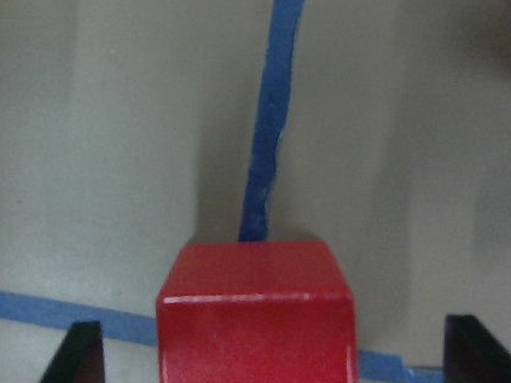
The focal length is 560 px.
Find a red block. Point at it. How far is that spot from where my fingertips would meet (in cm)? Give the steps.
Where the fingertips would meet: at (269, 330), depth ≈ 16.0 cm
Red block: at (256, 315), depth ≈ 13.9 cm
Forward = object depth − fingertip depth = 13.9 − 16.0 = -2.1 cm
Right of the fingertips ≈ -0.5 cm
Down from the fingertips ≈ -1.1 cm
Distance = √(forward² + right² + down²) = √((-2.1)² + (-0.5)² + (-1.1)²) = 2.4 cm
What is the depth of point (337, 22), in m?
0.179
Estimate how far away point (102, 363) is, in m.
0.147
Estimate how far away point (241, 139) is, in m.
0.184
